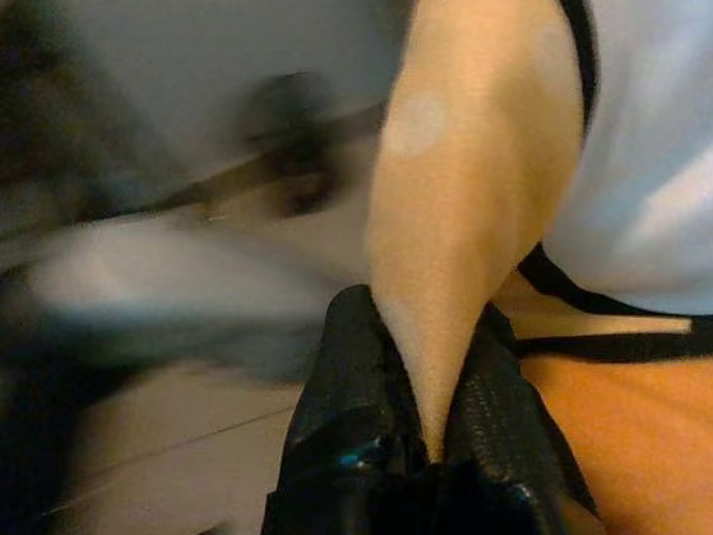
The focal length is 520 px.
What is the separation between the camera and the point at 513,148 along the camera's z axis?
70mm

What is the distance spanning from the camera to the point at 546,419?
0.201 ft

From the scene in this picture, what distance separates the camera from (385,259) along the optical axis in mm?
70

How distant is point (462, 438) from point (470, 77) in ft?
0.15

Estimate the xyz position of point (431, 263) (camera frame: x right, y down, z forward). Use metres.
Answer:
(0.009, 0.000, 0.065)

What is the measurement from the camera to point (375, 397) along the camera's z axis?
60mm

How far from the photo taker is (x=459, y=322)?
6.4 centimetres

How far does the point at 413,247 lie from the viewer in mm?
67

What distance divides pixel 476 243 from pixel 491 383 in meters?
0.02

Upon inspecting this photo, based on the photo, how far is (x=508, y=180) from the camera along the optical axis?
6.9 centimetres

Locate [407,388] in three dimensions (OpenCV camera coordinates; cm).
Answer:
(0.6, 1.5, 6.3)

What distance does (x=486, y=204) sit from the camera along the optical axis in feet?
0.22

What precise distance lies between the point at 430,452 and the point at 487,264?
0.080ft

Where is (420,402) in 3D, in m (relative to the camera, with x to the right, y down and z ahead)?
(0.008, 0.017, 0.063)

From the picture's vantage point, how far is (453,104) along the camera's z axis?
68mm

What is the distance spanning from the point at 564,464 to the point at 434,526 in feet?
0.06
